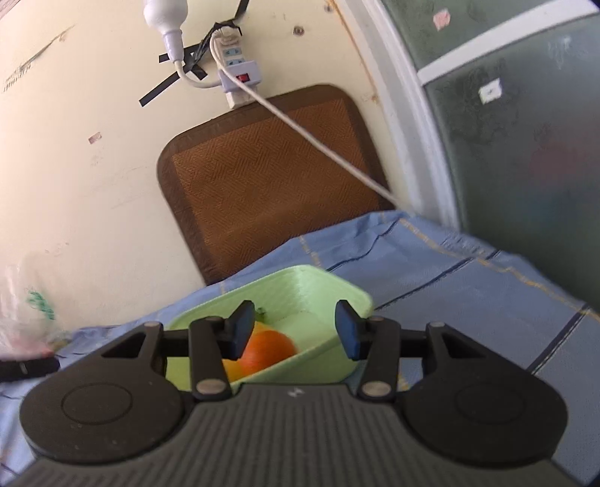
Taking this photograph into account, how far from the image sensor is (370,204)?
50.8 cm

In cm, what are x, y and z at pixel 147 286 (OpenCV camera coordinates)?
(-29.2, 9.3, 50.5)

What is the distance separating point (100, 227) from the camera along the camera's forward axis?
18.47 inches

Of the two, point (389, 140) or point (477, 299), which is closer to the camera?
point (477, 299)

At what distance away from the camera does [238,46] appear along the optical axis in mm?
404

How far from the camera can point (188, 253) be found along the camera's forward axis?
0.500 m

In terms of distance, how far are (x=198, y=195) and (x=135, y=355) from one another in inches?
16.59

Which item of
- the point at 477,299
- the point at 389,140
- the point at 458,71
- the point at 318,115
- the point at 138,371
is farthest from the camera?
the point at 389,140

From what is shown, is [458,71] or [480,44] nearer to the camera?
[480,44]

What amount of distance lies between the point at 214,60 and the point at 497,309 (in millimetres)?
567

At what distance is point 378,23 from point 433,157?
0.846 ft

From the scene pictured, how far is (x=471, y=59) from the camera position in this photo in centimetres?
23.8

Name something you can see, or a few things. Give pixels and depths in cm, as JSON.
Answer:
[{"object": "pale green plastic basket", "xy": [323, 285], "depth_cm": 26.8}]

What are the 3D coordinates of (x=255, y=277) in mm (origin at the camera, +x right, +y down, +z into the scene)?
(-58, 58, 435)

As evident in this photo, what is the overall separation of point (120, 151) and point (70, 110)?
0.605 ft

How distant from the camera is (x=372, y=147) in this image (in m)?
0.493

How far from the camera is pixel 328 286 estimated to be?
259 millimetres

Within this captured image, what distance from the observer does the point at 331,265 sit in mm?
428
